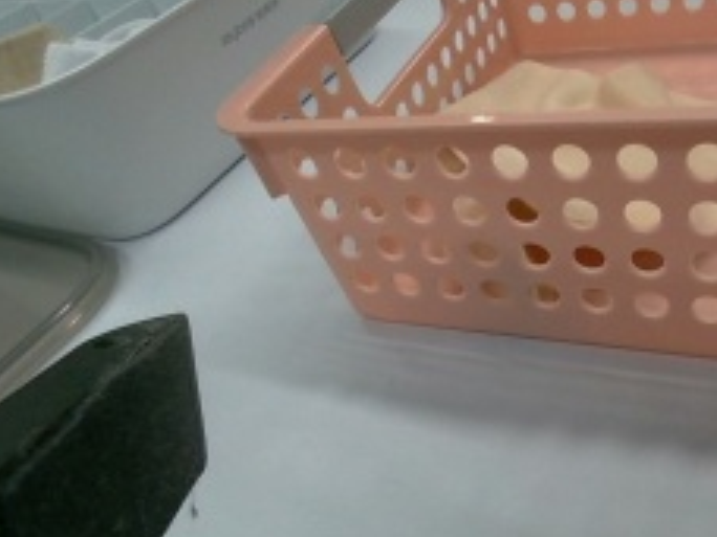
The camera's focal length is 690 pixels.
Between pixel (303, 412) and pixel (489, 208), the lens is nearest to pixel (489, 208).
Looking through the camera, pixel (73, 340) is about 29.0 cm away.
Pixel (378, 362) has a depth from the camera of 22.2 cm.
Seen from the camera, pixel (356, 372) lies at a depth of 22.2 cm.
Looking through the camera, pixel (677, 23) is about 30.0 cm away.
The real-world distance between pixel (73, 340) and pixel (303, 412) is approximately 11.9 cm.
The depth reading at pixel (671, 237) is 15.0 cm.
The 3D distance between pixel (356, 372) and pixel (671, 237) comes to 11.0 cm.
